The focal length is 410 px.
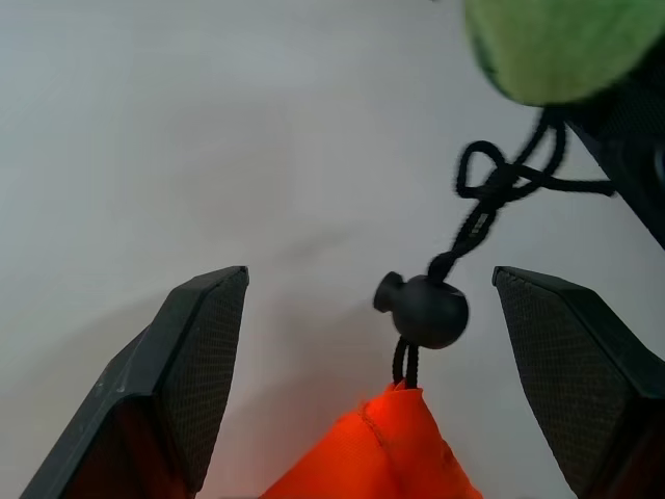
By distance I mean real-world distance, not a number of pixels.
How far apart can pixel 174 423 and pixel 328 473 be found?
0.039 metres

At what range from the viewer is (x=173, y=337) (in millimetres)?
66

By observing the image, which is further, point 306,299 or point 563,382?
point 306,299

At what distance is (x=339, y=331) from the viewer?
0.113m

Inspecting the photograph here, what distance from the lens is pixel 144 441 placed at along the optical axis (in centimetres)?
6.0

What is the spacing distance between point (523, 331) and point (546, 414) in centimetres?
1.8

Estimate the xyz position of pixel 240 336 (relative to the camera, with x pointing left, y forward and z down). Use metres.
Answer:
(0.023, 0.105, 0.022)

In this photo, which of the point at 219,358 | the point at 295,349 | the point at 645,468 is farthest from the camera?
the point at 295,349

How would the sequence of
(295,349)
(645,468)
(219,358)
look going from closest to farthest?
(645,468), (219,358), (295,349)

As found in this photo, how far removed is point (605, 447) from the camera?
6.2 cm

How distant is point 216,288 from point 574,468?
71 mm

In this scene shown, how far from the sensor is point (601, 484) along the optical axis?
0.063m

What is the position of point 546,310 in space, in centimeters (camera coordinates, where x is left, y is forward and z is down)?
(-4.2, 8.0, 1.2)

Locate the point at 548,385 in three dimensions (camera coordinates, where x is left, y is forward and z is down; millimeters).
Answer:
(-42, 79, 26)

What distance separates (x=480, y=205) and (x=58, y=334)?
10.7cm

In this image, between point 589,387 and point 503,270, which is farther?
point 503,270

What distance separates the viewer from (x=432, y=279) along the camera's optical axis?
96mm

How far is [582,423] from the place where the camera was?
0.220 ft

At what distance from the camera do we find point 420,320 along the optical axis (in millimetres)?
91

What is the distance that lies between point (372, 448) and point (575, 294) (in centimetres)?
5.1

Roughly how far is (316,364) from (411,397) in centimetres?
2.6

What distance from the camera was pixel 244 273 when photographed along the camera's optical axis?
0.329 feet

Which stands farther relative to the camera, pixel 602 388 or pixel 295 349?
pixel 295 349
